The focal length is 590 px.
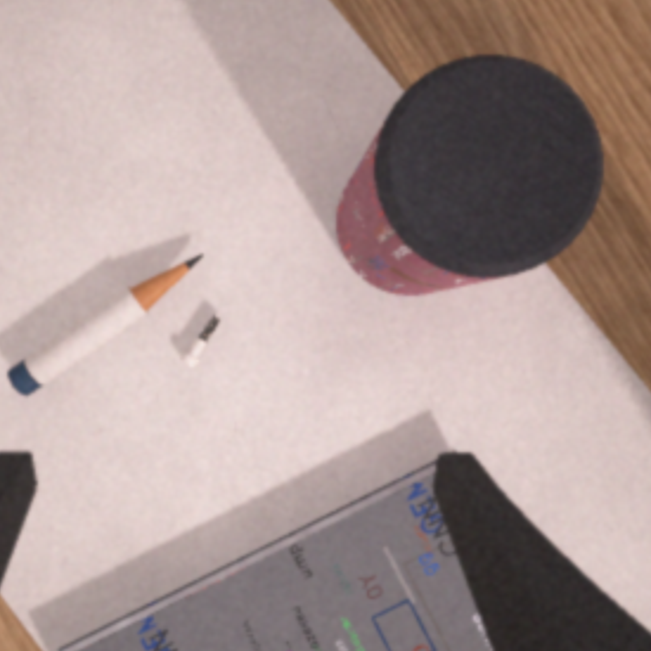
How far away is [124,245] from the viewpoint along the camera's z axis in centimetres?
29.6

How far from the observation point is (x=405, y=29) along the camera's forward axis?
12.41 inches

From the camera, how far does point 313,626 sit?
0.288 meters

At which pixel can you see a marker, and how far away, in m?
(93, 330), 0.277 m

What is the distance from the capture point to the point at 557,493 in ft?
1.050

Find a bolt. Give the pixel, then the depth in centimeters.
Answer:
(200,342), 29.2 centimeters

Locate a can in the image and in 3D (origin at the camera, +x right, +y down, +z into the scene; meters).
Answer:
(472, 178), at (0.045, -0.047, 0.203)

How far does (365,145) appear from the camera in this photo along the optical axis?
31.1 centimetres
